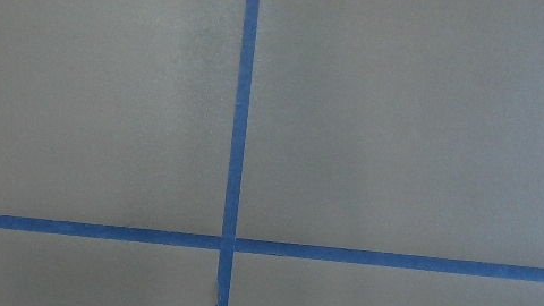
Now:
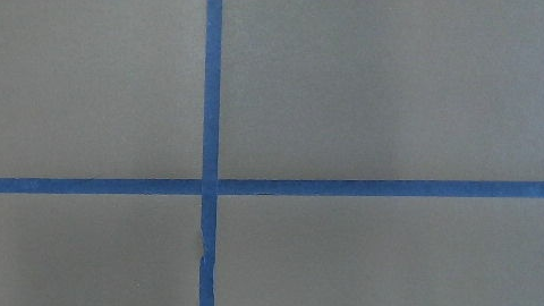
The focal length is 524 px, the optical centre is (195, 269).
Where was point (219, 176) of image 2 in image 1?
[236, 235]
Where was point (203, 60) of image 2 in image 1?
[230, 134]
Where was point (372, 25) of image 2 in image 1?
[376, 120]
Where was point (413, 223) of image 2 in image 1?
[400, 291]
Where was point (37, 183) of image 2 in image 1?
[72, 226]
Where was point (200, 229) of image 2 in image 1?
[216, 280]
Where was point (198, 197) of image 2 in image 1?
[217, 252]
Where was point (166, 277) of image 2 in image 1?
out of view
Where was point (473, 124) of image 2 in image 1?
[455, 211]
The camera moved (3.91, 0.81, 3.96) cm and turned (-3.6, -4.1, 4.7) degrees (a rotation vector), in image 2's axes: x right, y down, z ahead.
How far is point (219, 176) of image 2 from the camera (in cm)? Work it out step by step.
In image 1: (236, 235)
Lens distortion: small
Without the rotation = (236, 235) rotated by (3.6, 4.1, -4.7) degrees = (270, 197)
Parallax in x = 270 - 219 = 51 px
Pixels from centre = 270 - 195 = 75 px
Depth = (focal length * move right - pixels from centre * move ahead) / parallax = (524 * 3.91 - 75 * 3.96) / 51 = (2048.84 - 297) / 51 = 1751.84 / 51 = 34.3 cm
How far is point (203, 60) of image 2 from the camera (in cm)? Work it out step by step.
In image 1: (230, 134)
Lens distortion: small
Without the rotation = (230, 134) rotated by (3.6, 4.1, -4.7) degrees = (256, 93)
Parallax in x = 256 - 203 = 53 px
Pixels from centre = 256 - 195 = 61 px
Depth = (focal length * move right - pixels from centre * move ahead) / parallax = (524 * 3.91 - 61 * 3.96) / 53 = (2048.84 - 241.56) / 53 = 1807.28 / 53 = 34.1 cm
